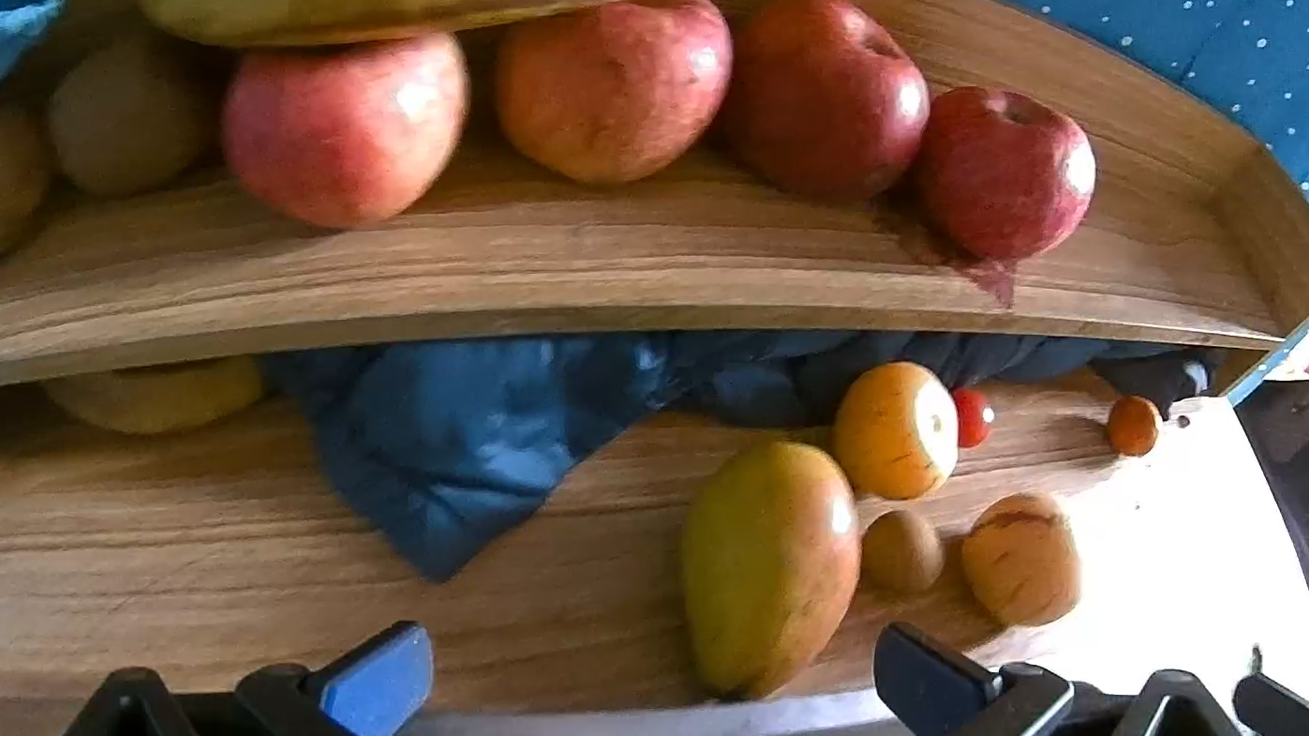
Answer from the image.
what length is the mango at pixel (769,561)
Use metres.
Maybe 0.071 metres.

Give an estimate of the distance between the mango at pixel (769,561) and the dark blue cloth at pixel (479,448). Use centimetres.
~8.5 centimetres

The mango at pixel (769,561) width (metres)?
I'd say 0.050 metres.

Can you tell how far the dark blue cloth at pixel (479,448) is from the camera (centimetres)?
The depth is 19.1 centimetres.

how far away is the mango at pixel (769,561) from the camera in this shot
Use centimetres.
That's 17.7 centimetres.

